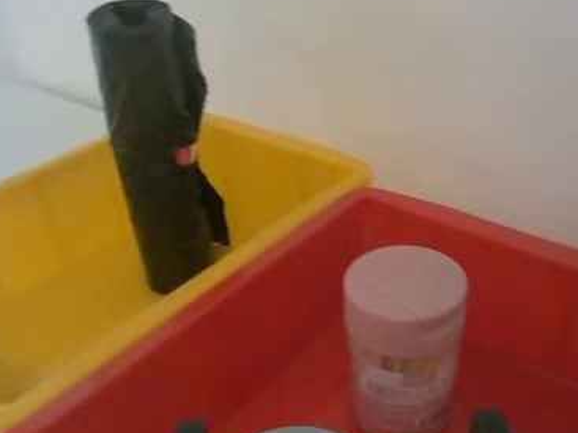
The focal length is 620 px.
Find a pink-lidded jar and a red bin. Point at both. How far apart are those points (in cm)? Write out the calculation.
Pink-lidded jar: at (407, 337), depth: about 23.7 cm
Red bin: at (567, 350), depth: about 29.4 cm
Difference across the image: about 8.5 cm
Depth difference = 29.4 - 23.7 = 5.7 cm
Straight-line distance = sqrt(difference across the image^2 + depth difference^2) = sqrt(8.5^2 + 5.7^2) = 10.2 cm
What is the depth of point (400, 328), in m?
0.234
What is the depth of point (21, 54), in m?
0.674
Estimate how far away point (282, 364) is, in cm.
32.0
